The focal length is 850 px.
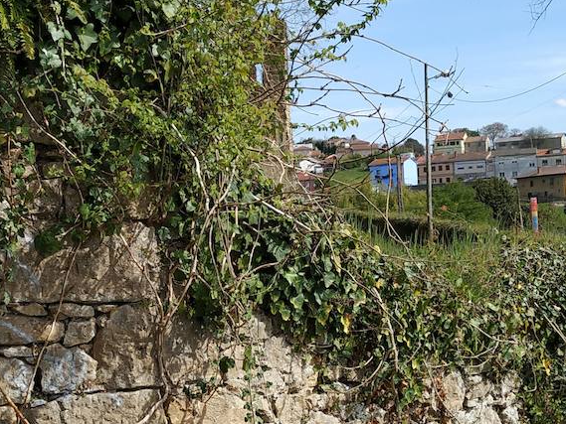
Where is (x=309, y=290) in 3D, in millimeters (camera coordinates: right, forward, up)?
(117, 4239, -386)

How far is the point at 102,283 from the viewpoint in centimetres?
369

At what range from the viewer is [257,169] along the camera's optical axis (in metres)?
4.12

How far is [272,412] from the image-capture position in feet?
13.6

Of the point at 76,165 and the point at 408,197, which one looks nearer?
the point at 76,165

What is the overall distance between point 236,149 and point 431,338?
1.67 metres

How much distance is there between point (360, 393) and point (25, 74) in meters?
2.35

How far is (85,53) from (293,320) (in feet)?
5.38

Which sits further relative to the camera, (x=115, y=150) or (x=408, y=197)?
(x=408, y=197)

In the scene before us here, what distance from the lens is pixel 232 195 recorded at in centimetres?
395

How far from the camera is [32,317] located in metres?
3.53

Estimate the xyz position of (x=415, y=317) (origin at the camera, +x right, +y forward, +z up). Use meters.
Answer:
(0.67, 4.66, -0.56)

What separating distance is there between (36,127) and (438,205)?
6.68 m

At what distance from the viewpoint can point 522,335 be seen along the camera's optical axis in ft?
17.3

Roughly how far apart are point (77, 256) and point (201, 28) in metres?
1.17

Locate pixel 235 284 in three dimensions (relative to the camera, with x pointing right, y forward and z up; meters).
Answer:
(-0.22, 3.87, -0.33)

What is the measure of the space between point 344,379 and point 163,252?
1239 millimetres

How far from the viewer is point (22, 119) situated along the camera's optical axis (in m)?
3.47

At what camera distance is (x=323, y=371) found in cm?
435

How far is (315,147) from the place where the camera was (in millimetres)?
5114
